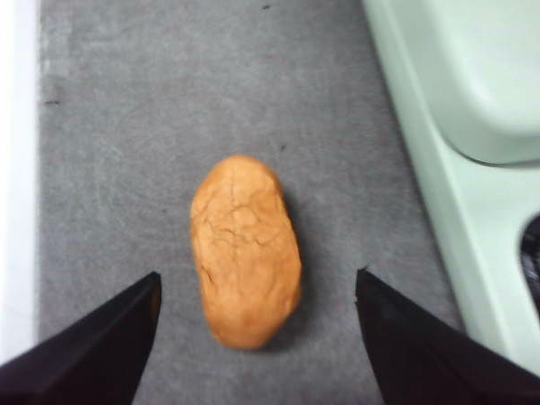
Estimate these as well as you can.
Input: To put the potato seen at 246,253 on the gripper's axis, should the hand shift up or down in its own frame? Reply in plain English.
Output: In the end effector's frame, the vertical direction toward the potato seen at 246,253 is down.
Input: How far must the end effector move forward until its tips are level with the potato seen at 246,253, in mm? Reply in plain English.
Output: Along the tool axis, the potato seen at 246,253 sits beyond the tool tip by 55 mm.
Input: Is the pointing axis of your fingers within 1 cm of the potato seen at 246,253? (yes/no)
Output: no
